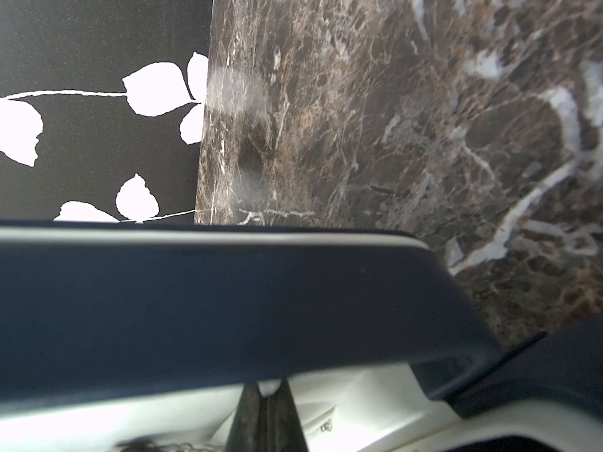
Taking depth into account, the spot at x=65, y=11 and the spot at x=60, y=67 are 6.1 centimeters apart.
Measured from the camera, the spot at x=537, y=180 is 11.9 centimeters away.
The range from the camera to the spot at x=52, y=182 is 39.4 centimeters.
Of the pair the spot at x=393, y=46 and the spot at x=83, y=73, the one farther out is the spot at x=83, y=73.
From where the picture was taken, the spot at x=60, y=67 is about 31.2 centimeters away.
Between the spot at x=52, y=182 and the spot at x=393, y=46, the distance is 50.1 centimeters.
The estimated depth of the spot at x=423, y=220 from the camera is 15.7 centimeters.
